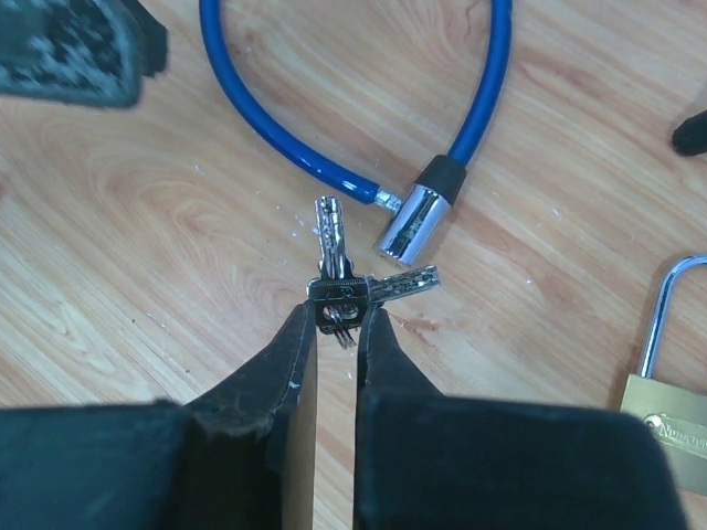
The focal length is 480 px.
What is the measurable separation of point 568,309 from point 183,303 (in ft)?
0.678

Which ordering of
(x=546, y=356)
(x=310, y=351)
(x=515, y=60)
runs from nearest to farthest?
(x=310, y=351) → (x=546, y=356) → (x=515, y=60)

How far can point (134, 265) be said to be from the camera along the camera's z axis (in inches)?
10.51

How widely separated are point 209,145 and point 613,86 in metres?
0.229

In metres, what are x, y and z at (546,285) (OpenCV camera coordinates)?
(0.101, 0.011, 0.249)

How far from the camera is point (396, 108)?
267mm

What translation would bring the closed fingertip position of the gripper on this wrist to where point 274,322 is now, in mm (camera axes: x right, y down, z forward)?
(-37, 14, 108)

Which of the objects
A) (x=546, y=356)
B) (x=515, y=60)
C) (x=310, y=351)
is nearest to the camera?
(x=310, y=351)

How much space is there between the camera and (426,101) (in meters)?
0.266

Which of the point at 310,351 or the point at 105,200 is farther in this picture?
the point at 105,200

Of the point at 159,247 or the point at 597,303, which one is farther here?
the point at 159,247

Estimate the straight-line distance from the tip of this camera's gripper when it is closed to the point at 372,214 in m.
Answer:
0.121

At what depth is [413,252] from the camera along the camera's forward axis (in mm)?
236

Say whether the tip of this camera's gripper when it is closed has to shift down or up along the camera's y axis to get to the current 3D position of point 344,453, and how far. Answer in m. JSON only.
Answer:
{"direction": "down", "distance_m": 0.081}

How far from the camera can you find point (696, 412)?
8.72 inches

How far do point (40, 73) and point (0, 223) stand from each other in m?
0.270

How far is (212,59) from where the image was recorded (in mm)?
267

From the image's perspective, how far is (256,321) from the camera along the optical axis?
0.846 ft

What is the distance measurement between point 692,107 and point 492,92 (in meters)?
0.110

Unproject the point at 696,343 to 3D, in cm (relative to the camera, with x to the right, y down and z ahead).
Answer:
(17.5, 4.0, 24.0)

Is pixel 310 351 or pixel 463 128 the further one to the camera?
pixel 463 128

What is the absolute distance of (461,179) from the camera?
9.53 inches

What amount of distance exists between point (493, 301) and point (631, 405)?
8.0cm

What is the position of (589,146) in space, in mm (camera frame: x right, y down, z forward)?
(128, -65, 257)

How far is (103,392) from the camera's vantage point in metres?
0.259

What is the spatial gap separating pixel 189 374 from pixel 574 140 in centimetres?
24.6

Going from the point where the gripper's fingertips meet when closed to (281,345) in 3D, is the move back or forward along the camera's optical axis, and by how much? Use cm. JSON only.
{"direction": "back", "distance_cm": 4.1}
